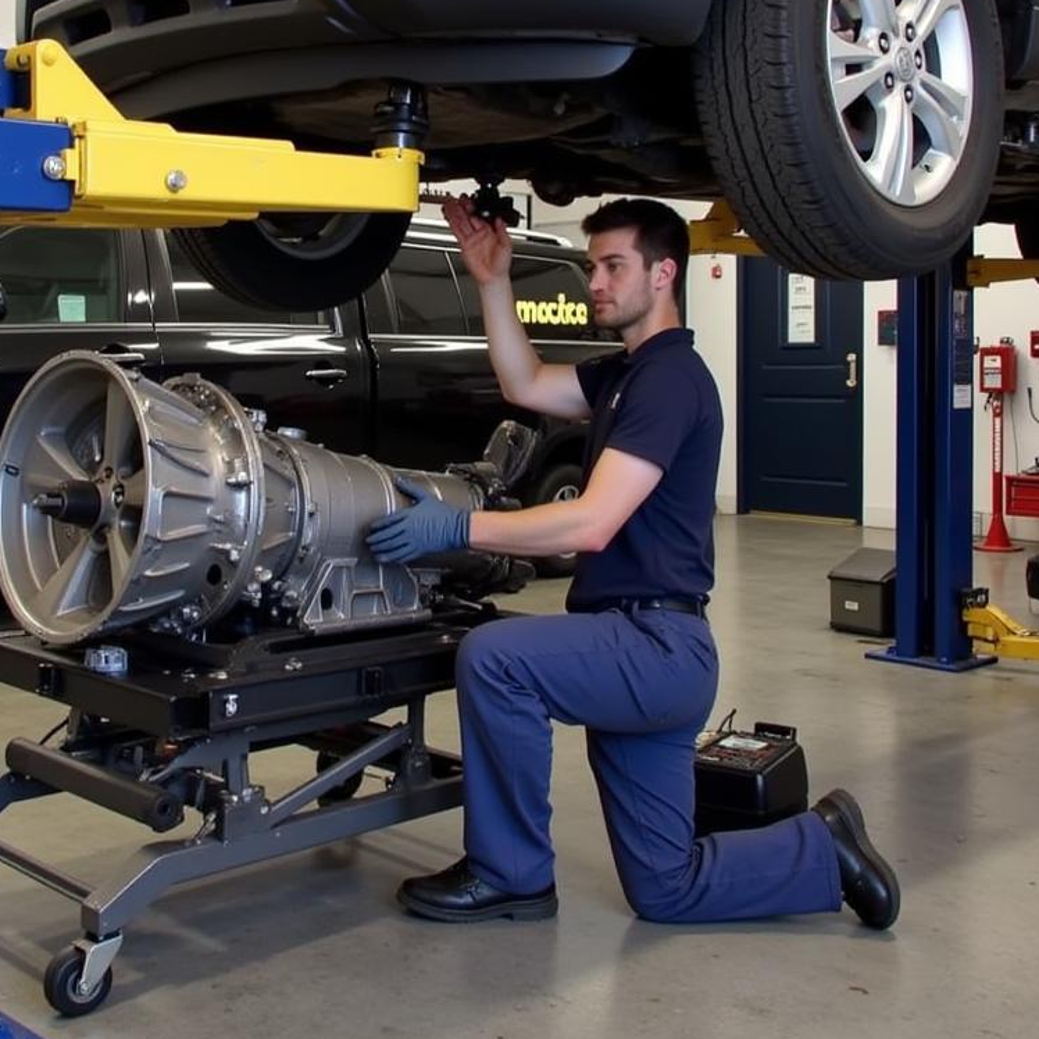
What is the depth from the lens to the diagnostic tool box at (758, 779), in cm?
293.6
